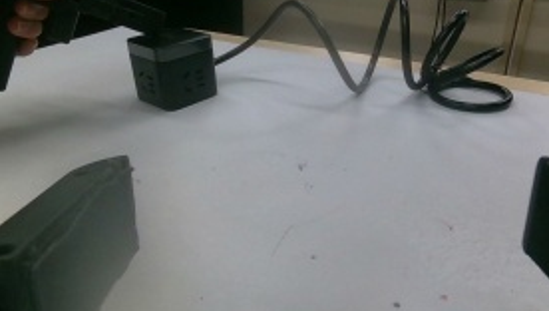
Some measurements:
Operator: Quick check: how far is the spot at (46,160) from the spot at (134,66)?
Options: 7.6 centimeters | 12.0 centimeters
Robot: 12.0 centimeters
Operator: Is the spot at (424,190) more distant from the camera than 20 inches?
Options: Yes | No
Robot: No
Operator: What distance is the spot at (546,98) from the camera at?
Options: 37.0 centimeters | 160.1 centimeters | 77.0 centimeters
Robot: 37.0 centimeters
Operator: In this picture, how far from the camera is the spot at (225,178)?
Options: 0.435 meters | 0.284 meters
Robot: 0.284 meters
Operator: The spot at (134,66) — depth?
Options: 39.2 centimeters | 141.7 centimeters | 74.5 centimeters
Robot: 39.2 centimeters
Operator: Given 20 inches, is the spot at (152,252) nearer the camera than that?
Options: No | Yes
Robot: Yes
